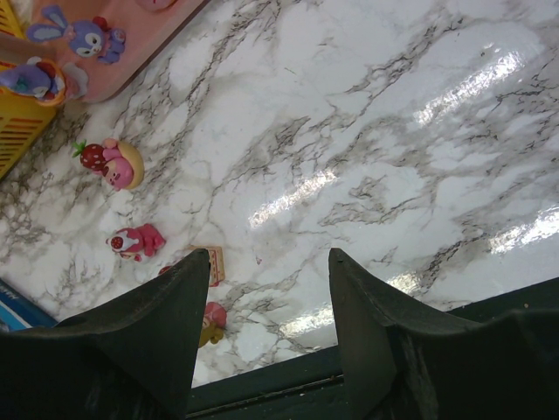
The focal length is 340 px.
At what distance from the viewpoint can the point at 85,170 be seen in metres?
0.468

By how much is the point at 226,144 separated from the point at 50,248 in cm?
36.6

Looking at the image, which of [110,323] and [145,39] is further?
[145,39]

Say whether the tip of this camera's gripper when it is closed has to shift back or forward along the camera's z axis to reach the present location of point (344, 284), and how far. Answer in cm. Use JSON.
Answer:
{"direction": "back", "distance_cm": 3.9}

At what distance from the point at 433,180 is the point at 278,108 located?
6.20 inches

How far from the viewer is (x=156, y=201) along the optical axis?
0.418m

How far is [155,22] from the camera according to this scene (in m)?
0.348

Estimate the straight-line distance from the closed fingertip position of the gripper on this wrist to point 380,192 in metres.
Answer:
0.182

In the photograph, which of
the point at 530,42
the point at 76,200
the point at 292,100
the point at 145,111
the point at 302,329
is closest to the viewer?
the point at 530,42

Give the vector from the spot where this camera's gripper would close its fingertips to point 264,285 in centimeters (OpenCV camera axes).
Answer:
(-1.3, 5.9, 21.7)

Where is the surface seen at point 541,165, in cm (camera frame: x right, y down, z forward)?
(19.0, -3.4, 24.9)

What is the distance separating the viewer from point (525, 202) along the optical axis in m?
0.256

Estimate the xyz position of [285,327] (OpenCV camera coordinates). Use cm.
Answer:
(0.3, 12.2, 36.1)

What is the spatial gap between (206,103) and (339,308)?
307 mm

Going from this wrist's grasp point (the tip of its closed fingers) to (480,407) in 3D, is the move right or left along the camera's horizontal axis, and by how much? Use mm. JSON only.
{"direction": "right", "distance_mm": 31}

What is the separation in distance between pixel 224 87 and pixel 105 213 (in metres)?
0.245

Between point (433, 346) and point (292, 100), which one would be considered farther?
point (292, 100)

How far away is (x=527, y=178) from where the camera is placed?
253 millimetres

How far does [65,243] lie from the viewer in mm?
508

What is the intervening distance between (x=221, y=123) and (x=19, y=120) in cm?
27.8

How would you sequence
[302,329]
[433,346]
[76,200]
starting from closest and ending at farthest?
[433,346] < [302,329] < [76,200]

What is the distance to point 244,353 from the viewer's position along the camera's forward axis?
39.0 centimetres

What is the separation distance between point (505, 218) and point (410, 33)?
0.541 ft

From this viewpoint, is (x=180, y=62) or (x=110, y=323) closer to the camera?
(x=110, y=323)

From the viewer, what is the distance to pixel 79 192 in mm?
480

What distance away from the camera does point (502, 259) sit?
0.267 meters

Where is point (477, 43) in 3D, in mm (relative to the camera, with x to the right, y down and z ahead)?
(148, -127, 256)
